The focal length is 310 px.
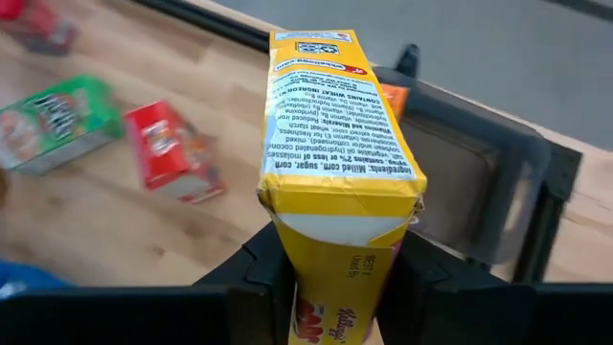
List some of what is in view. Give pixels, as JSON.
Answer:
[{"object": "orange carton", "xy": [393, 96]}]

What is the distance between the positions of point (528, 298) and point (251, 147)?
368 millimetres

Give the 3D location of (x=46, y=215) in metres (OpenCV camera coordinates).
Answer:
(-0.318, 0.055, 0.379)

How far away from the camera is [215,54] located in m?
0.412

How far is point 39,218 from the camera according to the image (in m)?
0.378

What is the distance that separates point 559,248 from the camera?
361mm

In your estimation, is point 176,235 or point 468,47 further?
point 468,47

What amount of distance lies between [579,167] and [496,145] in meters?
0.113

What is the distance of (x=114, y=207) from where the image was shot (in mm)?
379

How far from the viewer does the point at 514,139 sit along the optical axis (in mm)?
352

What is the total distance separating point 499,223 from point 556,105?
1.132m

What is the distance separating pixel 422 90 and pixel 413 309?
356 millimetres

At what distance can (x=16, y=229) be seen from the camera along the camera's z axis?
37.6 centimetres

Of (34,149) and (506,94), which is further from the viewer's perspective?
(506,94)

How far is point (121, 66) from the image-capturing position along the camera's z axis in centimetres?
41.2

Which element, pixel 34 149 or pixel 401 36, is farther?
pixel 401 36

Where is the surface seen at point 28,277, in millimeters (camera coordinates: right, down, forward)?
(-294, 114, 327)

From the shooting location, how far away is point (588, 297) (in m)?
0.036
